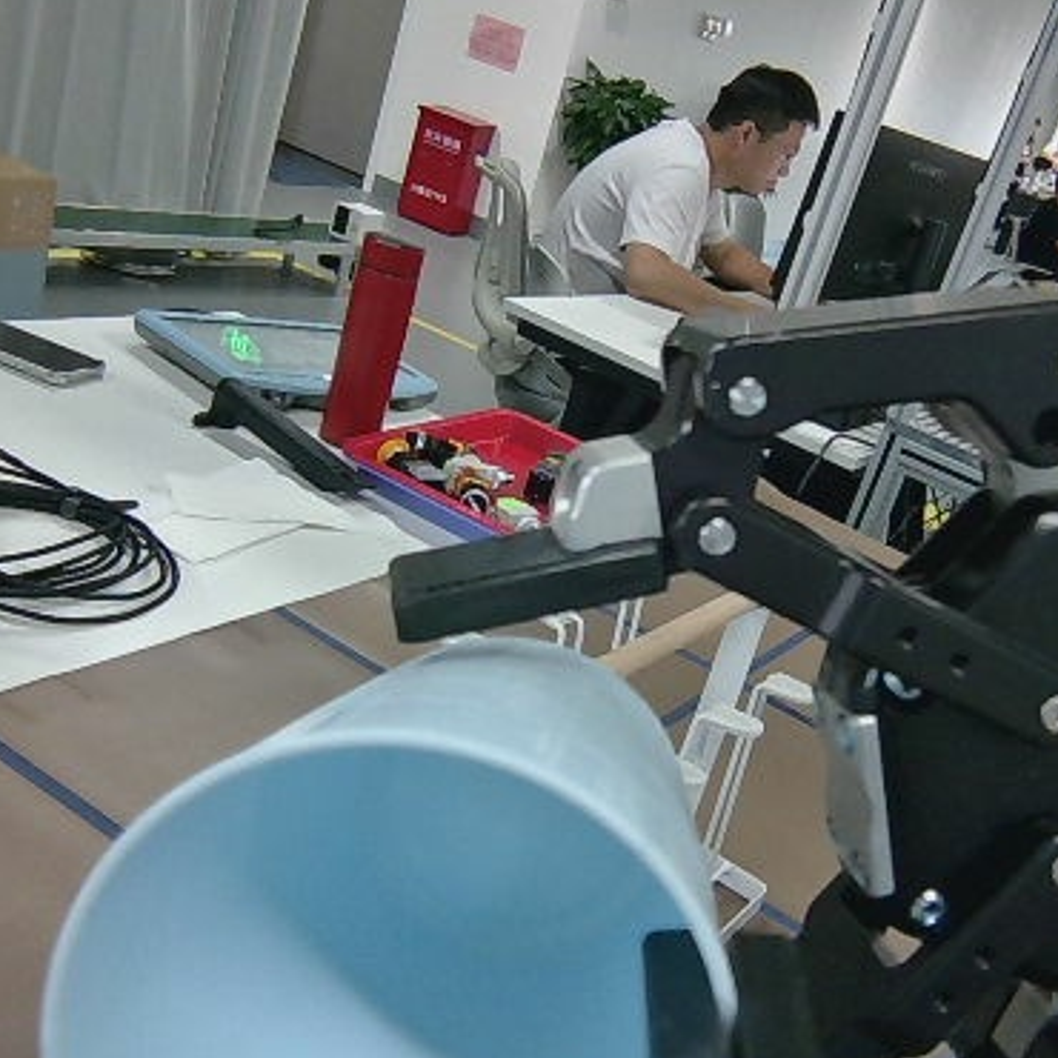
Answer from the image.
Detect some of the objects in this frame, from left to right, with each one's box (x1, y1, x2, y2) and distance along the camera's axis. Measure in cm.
digital scale: [134, 309, 437, 409], 148.4 cm
red cylinder: [320, 234, 423, 443], 133.1 cm
red tray: [340, 409, 580, 532], 153.1 cm

